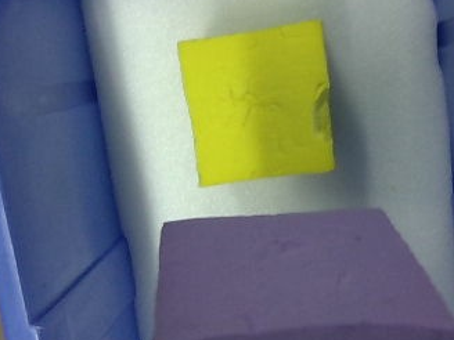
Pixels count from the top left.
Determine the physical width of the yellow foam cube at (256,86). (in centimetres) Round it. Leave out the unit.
6

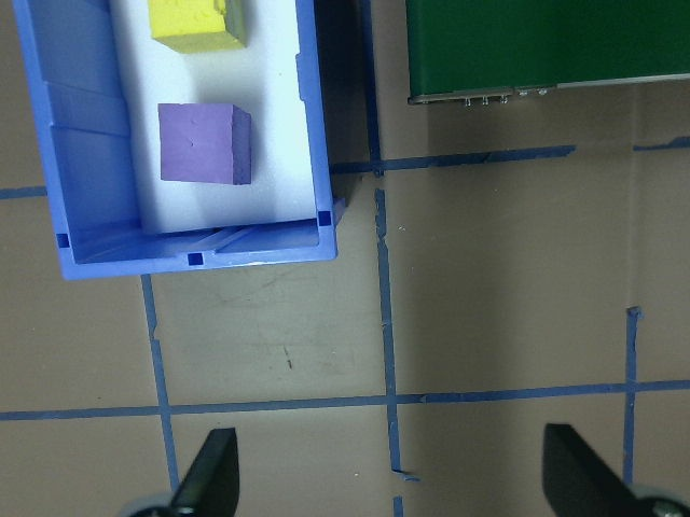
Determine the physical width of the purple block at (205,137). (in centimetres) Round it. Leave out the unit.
7

